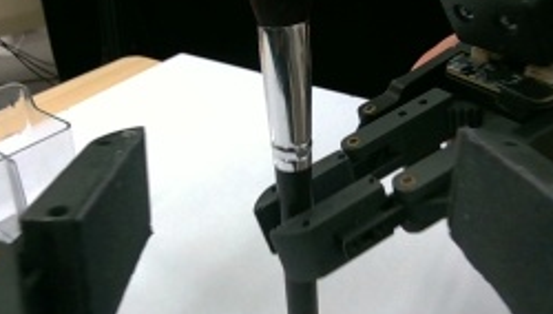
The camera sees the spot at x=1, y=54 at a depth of 145.5 cm.
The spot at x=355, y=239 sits 15.6 cm from the camera.
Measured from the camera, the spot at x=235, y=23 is 104.3 cm away.
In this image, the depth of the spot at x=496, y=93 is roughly 17.3 cm.
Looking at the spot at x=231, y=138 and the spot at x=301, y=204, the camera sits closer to the spot at x=301, y=204.
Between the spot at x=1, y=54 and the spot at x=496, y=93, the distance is 162.3 cm.
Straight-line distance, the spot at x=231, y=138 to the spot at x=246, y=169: 5.6 cm.
